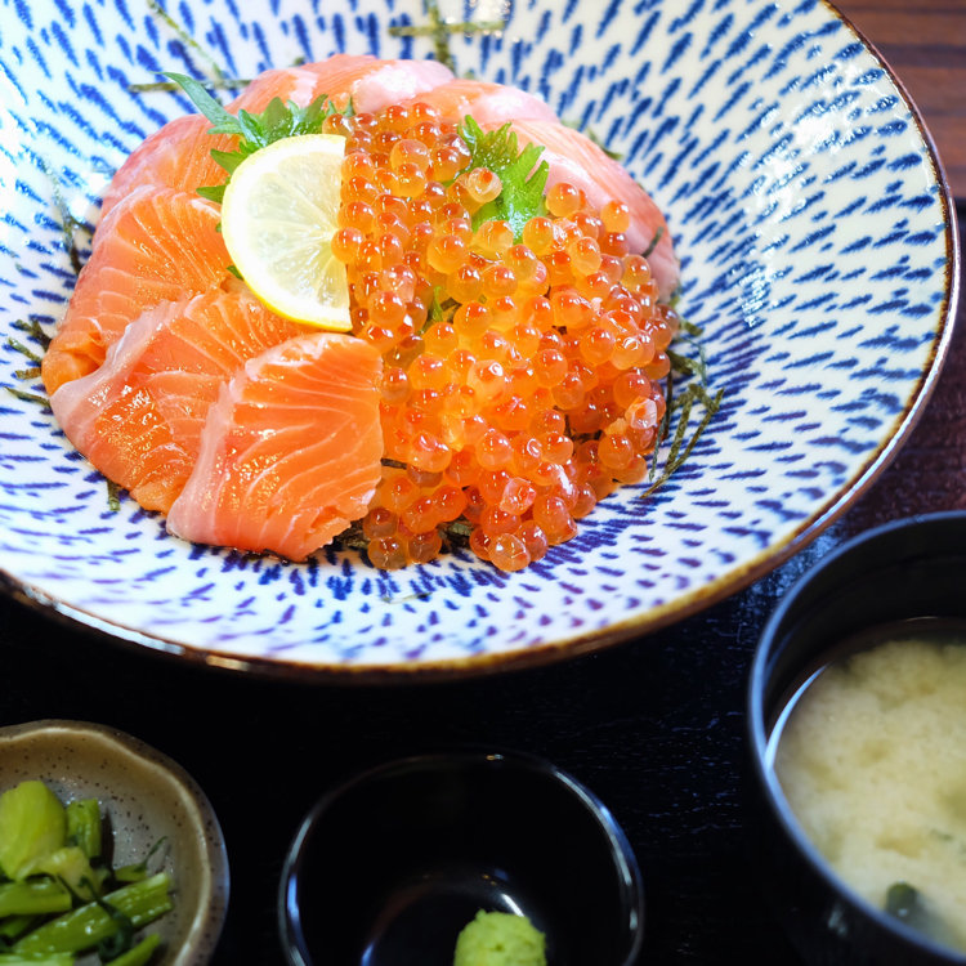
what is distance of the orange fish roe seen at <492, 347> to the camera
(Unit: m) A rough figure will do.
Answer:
approx. 0.38 metres
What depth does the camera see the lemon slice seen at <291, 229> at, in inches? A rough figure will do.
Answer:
approx. 16 inches
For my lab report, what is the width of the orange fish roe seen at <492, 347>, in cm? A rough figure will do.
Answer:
approx. 8 centimetres
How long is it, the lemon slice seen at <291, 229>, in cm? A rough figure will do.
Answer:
approx. 5 centimetres
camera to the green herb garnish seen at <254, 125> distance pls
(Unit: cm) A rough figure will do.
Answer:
approx. 42 centimetres
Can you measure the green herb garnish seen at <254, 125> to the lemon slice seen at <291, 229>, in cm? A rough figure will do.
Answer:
approx. 4 centimetres
